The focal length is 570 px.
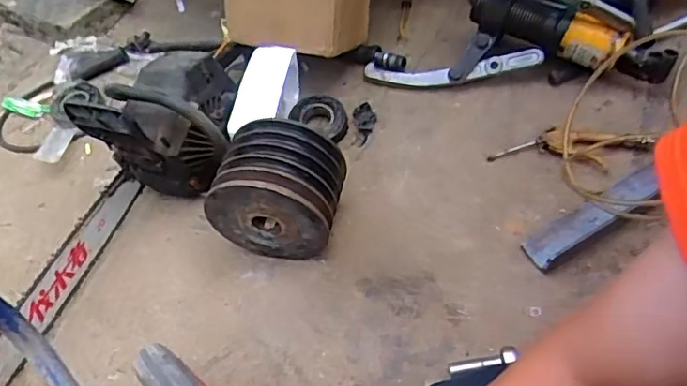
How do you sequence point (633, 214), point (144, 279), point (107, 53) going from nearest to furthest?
point (633, 214) < point (144, 279) < point (107, 53)

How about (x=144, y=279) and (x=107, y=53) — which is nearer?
(x=144, y=279)

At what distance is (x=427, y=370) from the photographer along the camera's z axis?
809 millimetres

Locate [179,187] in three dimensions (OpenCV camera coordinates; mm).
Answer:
(-301, -9, 1039)

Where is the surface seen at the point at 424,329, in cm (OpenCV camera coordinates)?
(12.1, 20.3, 84.1)

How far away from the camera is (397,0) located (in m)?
1.092

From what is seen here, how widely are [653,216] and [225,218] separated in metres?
0.623

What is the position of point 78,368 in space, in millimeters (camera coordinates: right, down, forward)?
(-430, 285, 917)

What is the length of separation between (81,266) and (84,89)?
45.5 cm

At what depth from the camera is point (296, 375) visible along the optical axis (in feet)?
2.772

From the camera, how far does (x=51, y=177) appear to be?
117.6 cm

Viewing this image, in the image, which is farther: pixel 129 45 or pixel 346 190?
pixel 129 45

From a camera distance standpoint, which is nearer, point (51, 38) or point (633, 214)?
point (633, 214)

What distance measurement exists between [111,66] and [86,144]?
202mm

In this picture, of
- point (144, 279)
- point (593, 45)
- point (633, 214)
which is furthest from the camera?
point (144, 279)

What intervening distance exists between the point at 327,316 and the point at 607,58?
571 millimetres

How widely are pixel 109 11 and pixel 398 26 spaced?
69.2 centimetres

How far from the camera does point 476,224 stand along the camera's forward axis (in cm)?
90.1

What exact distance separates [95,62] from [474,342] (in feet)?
3.314

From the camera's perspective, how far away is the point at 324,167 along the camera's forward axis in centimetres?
87.3

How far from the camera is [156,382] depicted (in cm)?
59.4

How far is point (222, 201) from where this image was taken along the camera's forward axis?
874 mm

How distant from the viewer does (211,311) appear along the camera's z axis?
3.079 feet
